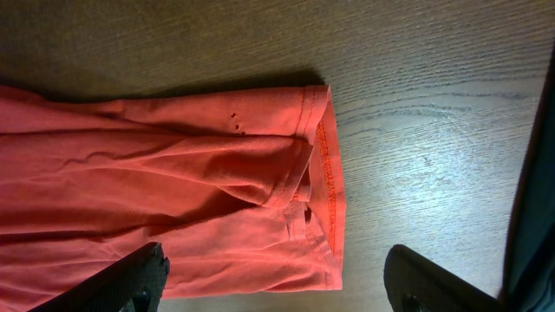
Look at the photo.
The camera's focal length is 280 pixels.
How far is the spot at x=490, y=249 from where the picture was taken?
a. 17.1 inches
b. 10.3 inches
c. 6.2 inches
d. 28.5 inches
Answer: b. 10.3 inches
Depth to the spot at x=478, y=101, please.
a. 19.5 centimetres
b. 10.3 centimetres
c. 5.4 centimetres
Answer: a. 19.5 centimetres
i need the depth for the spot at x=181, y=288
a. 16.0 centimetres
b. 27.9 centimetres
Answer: b. 27.9 centimetres
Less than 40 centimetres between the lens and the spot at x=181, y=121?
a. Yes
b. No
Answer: a. Yes
